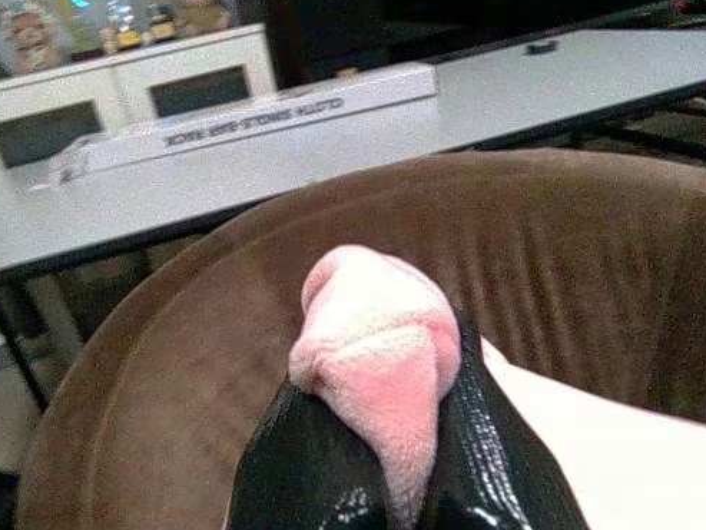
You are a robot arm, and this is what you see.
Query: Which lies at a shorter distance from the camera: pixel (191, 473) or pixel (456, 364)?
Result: pixel (456, 364)
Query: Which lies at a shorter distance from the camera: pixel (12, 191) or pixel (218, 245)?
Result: pixel (218, 245)
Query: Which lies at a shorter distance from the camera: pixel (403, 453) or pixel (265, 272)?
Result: pixel (403, 453)
